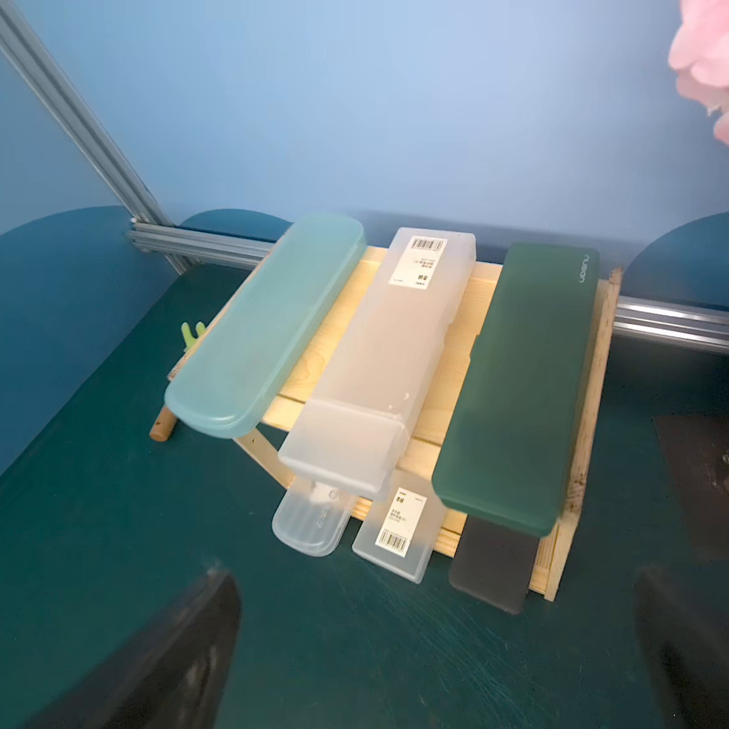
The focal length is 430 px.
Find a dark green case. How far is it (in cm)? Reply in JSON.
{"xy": [501, 472], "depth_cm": 24.4}
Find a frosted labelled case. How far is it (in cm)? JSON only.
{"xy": [346, 444], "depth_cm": 26.8}
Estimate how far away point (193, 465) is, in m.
0.56
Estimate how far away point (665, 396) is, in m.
0.51
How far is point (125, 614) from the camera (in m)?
0.46
